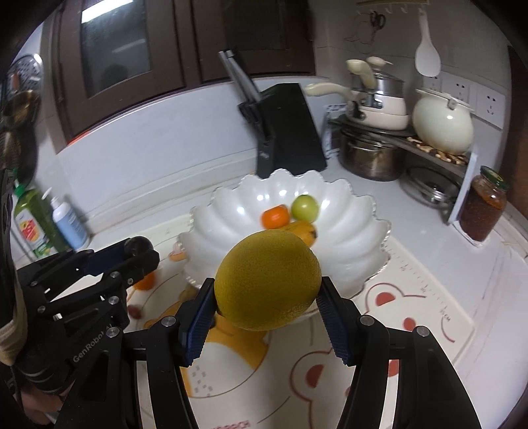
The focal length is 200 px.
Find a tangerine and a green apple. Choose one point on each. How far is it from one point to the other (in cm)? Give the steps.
Tangerine: pixel (276, 216), depth ≈ 31.1 cm
Green apple: pixel (305, 208), depth ≈ 31.9 cm
Gap in the image plane ≈ 5.0 cm
Depth gap = 31.9 - 31.1 = 0.8 cm
Distance = sqrt(gap in the image plane^2 + depth gap^2) = sqrt(5.0^2 + 0.8^2) = 5.1 cm
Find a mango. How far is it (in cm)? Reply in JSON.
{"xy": [305, 231], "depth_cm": 28.2}
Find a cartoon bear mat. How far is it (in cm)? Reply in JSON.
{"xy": [412, 297], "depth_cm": 21.9}
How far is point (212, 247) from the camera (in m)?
0.303
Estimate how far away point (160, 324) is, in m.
0.072
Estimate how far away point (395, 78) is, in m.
0.310
